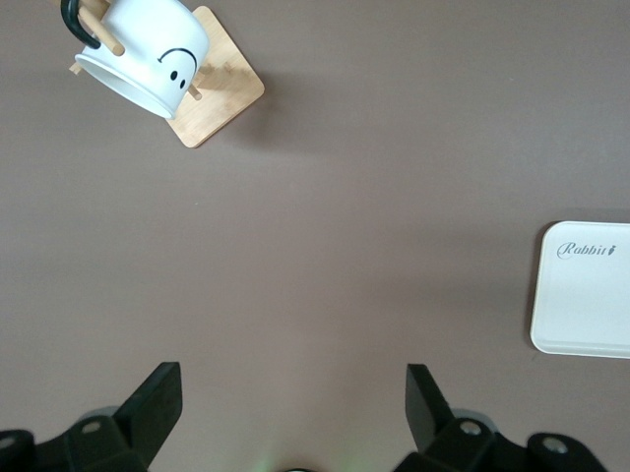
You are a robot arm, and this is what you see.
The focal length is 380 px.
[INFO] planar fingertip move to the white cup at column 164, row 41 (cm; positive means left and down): (12.5, -22.2)
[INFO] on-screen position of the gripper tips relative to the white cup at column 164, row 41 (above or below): below
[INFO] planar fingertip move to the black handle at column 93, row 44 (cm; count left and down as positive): (18.0, -21.3)
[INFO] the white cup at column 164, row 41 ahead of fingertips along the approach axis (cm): 19.0
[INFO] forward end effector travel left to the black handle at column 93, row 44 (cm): 17.3
